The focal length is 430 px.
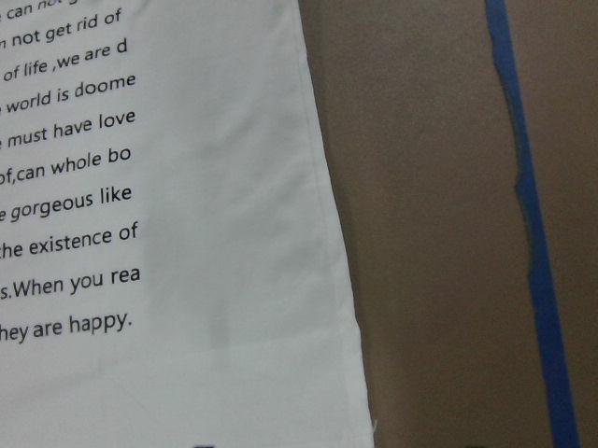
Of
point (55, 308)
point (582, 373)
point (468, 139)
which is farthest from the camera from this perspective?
point (55, 308)

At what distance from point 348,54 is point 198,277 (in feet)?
0.460

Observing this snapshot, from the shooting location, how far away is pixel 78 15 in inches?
10.47

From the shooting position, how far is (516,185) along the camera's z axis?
20.1 cm

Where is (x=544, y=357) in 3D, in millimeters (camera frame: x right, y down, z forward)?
(105, 58, 185)

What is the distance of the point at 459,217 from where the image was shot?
0.665ft

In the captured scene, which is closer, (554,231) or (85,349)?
(554,231)

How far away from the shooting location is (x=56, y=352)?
22.7 cm

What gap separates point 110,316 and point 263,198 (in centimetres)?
10.1

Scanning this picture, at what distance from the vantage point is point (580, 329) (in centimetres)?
18.5

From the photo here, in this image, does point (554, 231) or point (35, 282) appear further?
point (35, 282)

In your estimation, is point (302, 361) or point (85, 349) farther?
point (85, 349)

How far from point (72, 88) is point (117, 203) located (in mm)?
80

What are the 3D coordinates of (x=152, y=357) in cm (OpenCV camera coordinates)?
(-7.4, 6.8, 21.7)

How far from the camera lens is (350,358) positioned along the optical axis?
0.650ft

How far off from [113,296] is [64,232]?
0.048 metres

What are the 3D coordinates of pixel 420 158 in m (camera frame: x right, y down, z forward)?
(0.059, -0.032, 0.211)

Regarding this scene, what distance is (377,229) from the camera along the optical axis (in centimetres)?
20.9

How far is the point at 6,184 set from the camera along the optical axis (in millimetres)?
253

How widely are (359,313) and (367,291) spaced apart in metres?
0.011

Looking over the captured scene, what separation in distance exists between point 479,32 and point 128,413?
259 millimetres

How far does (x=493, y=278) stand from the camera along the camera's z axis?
195mm

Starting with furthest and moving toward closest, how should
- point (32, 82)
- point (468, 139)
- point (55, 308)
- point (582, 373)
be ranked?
1. point (32, 82)
2. point (55, 308)
3. point (468, 139)
4. point (582, 373)
